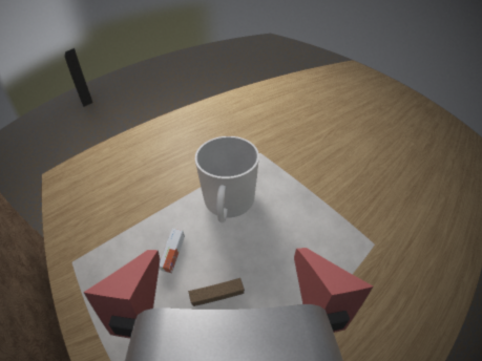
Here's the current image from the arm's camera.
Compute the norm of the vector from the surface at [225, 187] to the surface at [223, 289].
13.9 centimetres.

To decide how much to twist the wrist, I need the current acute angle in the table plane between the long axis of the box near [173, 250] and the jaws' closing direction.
77 degrees.

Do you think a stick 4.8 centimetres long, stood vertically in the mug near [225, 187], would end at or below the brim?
Yes.

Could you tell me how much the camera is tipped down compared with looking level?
47 degrees.

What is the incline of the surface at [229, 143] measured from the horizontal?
88 degrees.

